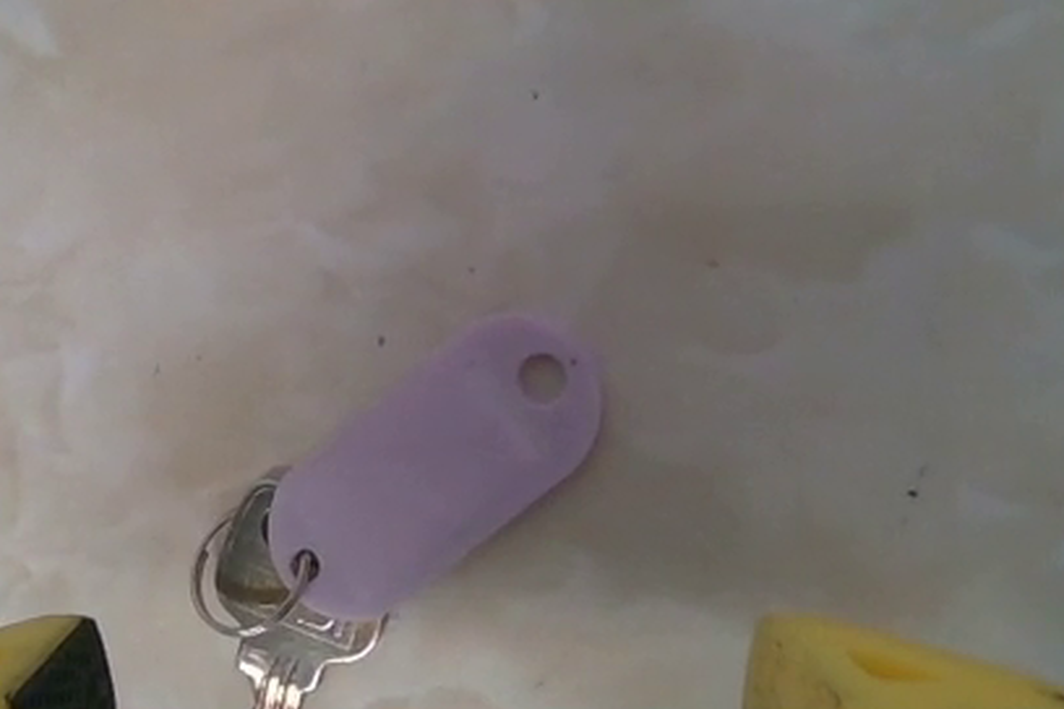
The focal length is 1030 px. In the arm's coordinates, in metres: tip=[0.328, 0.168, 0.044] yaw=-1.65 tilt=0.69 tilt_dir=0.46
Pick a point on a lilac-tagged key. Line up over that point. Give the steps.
Lilac-tagged key: at (491, 423)
Spot straight below the gripper: (536, 600)
Gap right in the image ≈ -0.005 m
Gap up in the image ≈ 0.021 m
Image right, in the arm's axes = (cos(yaw), sin(yaw)) = (cos(-1.65), sin(-1.65)) = (-0.079, -0.997)
Image up, in the arm's axes = (-sin(yaw), cos(yaw)) = (0.997, -0.079)
Move = gap right × image right + gap up × image up = -0.005 × (-0.079, -0.997) + 0.021 × (0.997, -0.079) = (0.021, 0.003) m
Goal = tip + move = (0.328, 0.168) + (0.021, 0.003) = (0.349, 0.171) m
Length of the move = √(0.021² + 0.003²) = 0.021 m
Lined up before moving (within 0.02 m)? 0.021 ≥ 0.02, so no
